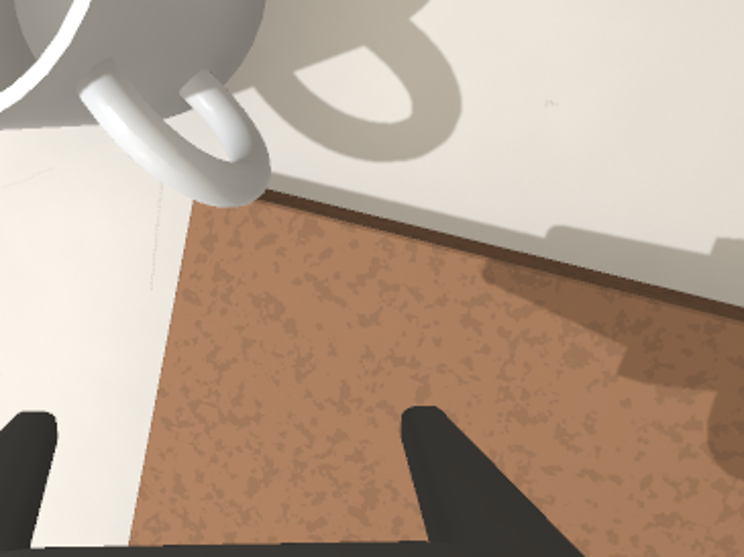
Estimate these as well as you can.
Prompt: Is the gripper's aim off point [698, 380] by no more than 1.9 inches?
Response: Nope

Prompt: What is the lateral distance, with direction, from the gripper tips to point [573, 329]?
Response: Something like 3.2 inches to the right.

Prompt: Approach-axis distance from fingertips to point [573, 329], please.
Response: Around 2.6 inches forward.

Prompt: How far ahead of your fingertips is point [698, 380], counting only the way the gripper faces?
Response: Point [698, 380] is 2.1 inches ahead.

